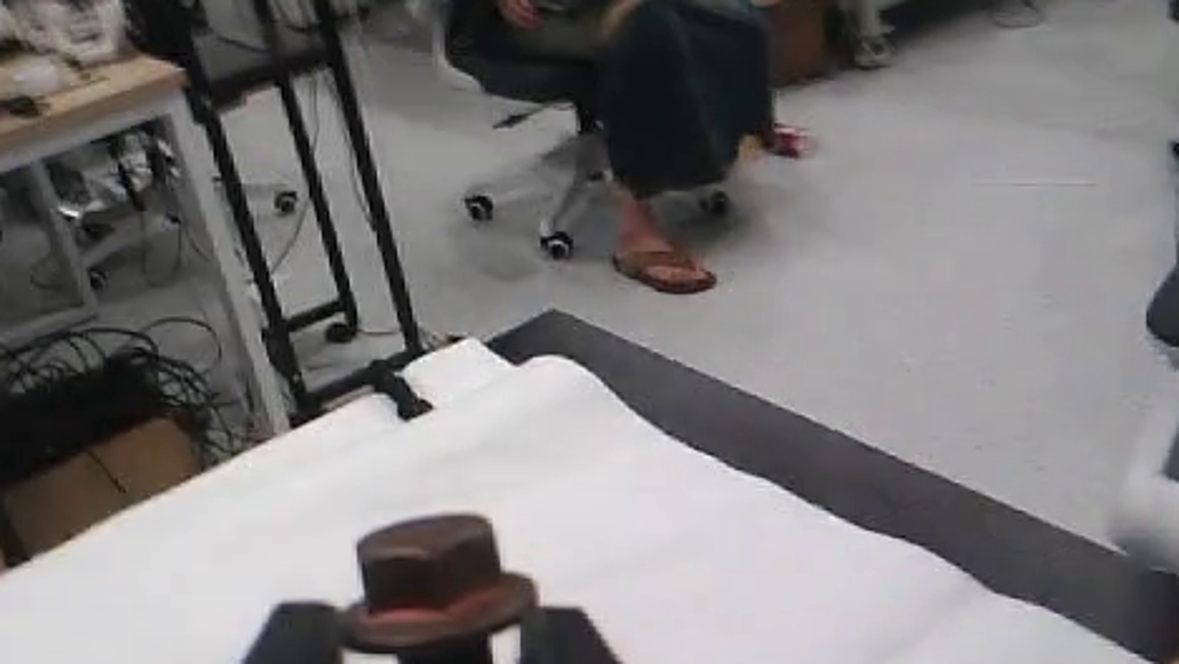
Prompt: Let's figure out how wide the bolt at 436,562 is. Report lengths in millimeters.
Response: Around 13 mm, I'd say.

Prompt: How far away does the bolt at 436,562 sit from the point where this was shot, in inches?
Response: 4.5 in.

